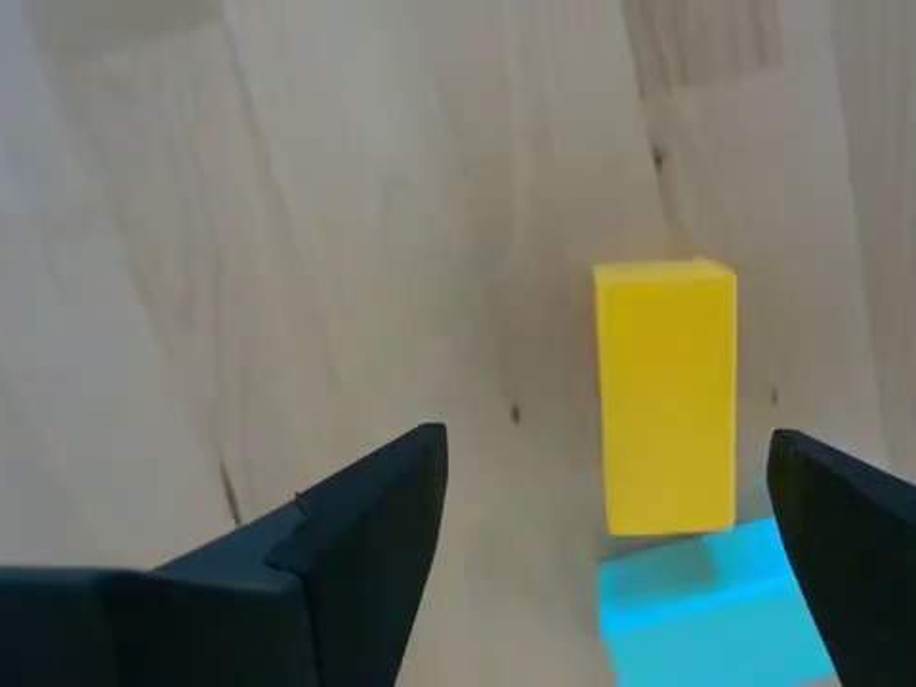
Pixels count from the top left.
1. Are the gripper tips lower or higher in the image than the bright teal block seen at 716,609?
The gripper tips are higher in the image.
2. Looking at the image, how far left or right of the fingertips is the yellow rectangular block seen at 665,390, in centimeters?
I'd say 1.7 centimeters to the right.
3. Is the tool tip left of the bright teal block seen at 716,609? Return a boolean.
true
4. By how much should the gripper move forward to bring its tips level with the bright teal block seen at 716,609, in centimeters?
2.9 centimeters from the fingertips.
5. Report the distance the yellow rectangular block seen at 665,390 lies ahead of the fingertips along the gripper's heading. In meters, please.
0.032 meters more.
